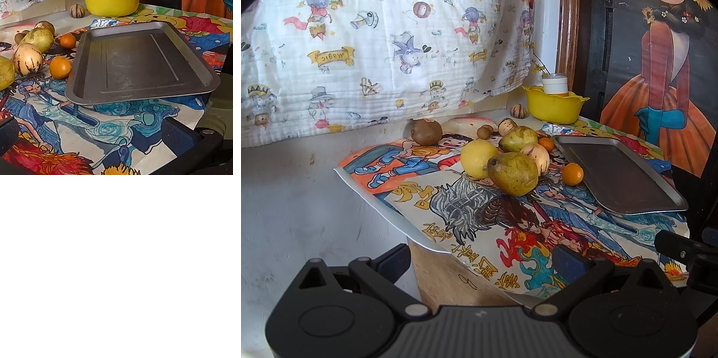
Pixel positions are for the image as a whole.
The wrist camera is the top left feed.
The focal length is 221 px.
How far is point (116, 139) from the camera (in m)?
0.20
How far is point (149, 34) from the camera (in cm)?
47.1
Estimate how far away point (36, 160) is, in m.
0.19
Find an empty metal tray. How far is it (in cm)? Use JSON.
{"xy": [140, 63], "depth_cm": 35.6}
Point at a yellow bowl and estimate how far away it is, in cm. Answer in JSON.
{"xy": [111, 0], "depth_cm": 61.9}
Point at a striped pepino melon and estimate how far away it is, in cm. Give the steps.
Pixel: (27, 59)
Opposite edges: (23, 43), (31, 73)
Span in pixels = √((31 - 23)² + (73 - 43)²) = 31 px
True span ≈ 4.9 cm
Depth = focal length × true span / span in pixels = 221 × 4.9 / 31 = 34.9 cm
